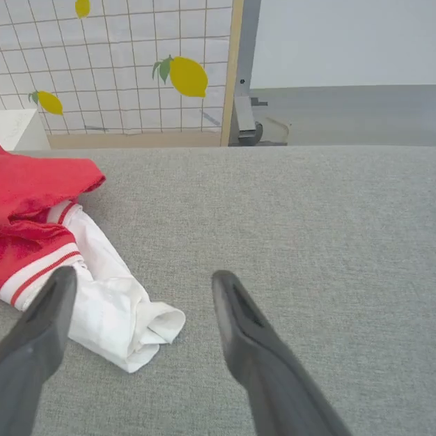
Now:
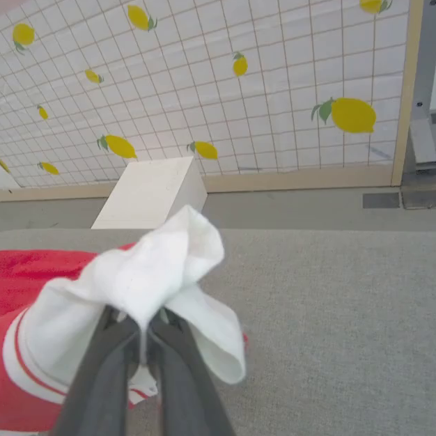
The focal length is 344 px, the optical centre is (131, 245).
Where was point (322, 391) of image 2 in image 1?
[153, 284]
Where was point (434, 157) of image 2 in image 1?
[253, 127]
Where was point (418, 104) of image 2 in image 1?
[241, 79]
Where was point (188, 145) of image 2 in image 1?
[30, 95]
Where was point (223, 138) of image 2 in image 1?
[67, 90]
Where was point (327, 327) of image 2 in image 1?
[159, 222]
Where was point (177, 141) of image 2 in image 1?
[18, 89]
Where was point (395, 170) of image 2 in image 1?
[223, 137]
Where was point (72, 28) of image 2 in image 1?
out of view
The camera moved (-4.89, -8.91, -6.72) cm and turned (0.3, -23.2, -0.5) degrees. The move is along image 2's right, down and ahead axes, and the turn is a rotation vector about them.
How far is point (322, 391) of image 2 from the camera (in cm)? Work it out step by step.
Match in image 1: (153, 284)
Lens distortion: small
Without the rotation = (153, 284) rotated by (-0.3, 23.2, 0.5) degrees = (305, 291)
Disparity in y = 291 − 391 = -100 px
Pixels from centre = 291 − 245 = 46 px
Depth = (focal length × move down − pixels from centre × move ahead) / disparity = (344 × (-8.91) − 46 × (-6.72)) / (-100) = (-3065.04 − (-309.12)) / (-100) = -2755.92 / (-100) = 27.6 cm
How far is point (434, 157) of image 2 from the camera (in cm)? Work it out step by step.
Match in image 1: (253, 127)
Lens distortion: too large to triangulate
Estimated depth ≈ 68.6 cm
